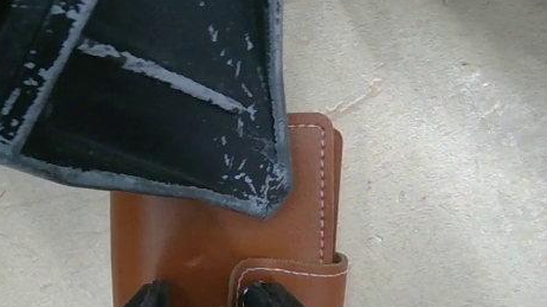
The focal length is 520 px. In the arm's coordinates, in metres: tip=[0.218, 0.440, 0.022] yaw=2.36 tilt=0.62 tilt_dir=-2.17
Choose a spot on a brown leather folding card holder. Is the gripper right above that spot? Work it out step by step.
Brown leather folding card holder: pixel (194, 243)
Spot straight below the gripper: (213, 270)
Error right in the picture ≈ -0.005 m
Error up in the picture ≈ 0.008 m
Picture right, in the arm's axes = (cos(yaw), sin(yaw)) = (cos(2.36), sin(2.36)) = (-0.710, 0.704)
Picture up, in the arm's axes = (-sin(yaw), cos(yaw)) = (-0.704, -0.710)
Move = error right · picture right + error up · picture up = -0.005 · (-0.710, 0.704) + 0.008 · (-0.704, -0.710) = (-0.002, -0.009) m
Goal = tip + move = (0.218, 0.440) + (-0.002, -0.009) = (0.216, 0.431) m
Distance to move = √((-0.002)² + (-0.009)²) = 0.009 m
Lined up (within 0.02 m)? 0.009 < 0.02, so yes
